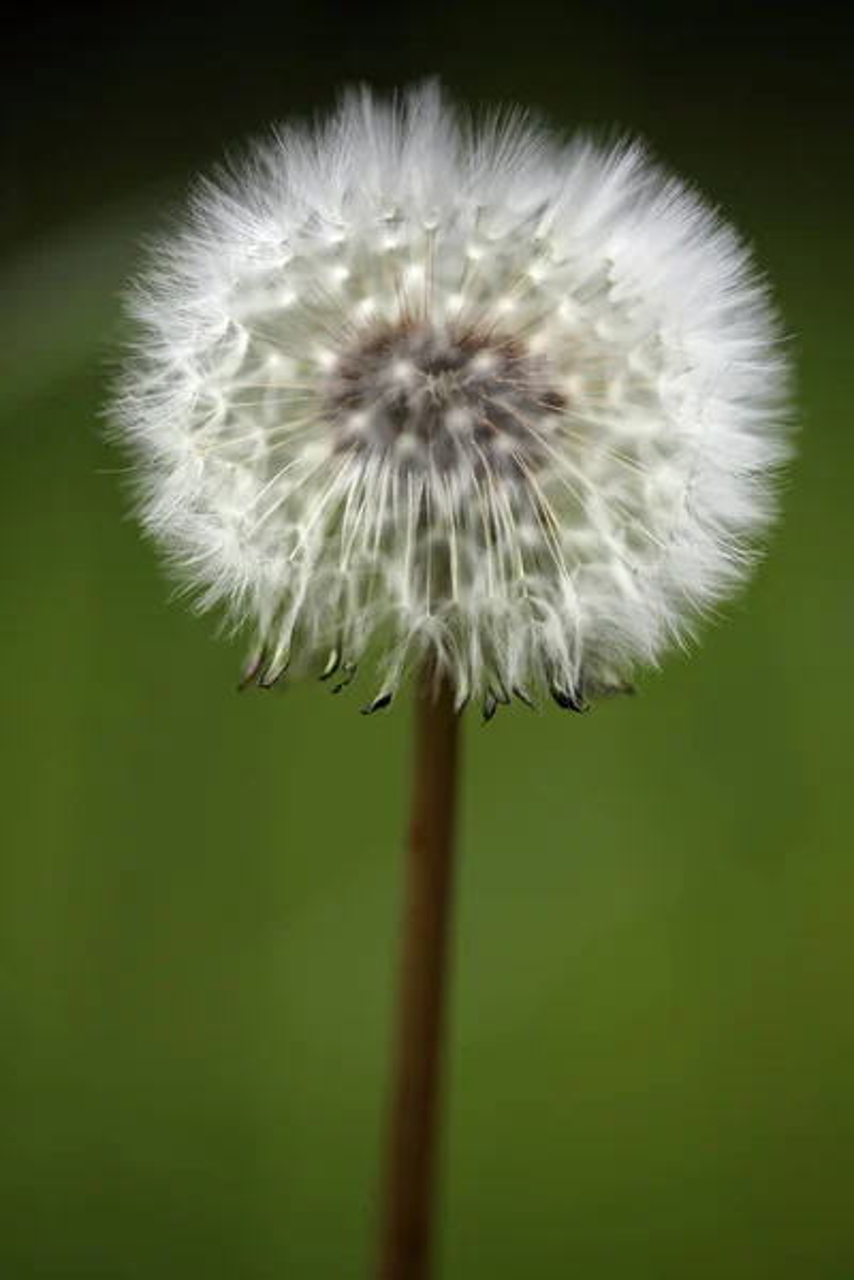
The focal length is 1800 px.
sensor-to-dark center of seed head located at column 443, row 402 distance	12.0 cm.
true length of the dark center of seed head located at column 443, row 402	1.6 cm.
